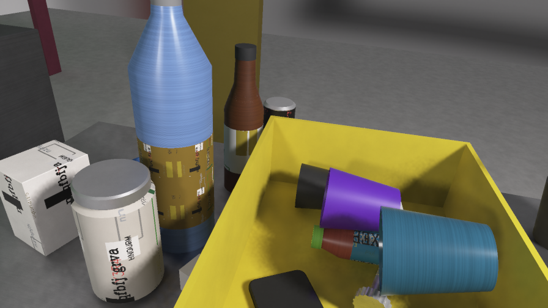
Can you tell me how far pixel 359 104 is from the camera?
279.6 cm

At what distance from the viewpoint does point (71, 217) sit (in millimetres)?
469

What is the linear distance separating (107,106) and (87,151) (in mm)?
1973

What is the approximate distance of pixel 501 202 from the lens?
410 millimetres

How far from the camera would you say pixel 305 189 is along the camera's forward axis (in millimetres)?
525

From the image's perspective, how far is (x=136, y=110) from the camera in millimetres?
389

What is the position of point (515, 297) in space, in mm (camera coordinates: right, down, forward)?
(234, 139, 354)

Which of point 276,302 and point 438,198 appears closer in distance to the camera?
point 276,302

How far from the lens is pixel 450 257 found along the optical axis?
32.5 cm

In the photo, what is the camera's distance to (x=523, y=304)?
0.34 meters

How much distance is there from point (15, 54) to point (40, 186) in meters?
1.11

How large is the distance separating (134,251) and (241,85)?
26.2 cm

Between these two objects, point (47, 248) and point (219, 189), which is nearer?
point (47, 248)

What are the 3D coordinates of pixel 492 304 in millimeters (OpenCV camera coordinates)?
(236, 163, 396)

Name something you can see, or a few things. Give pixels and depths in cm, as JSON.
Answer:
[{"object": "jar", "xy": [118, 228], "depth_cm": 34.8}, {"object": "bottle", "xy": [175, 125], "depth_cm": 38.5}, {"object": "box", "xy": [41, 194], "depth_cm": 42.3}]

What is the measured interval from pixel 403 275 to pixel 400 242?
0.095 feet

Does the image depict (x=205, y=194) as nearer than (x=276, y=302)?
No

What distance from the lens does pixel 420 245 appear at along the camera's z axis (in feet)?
1.08
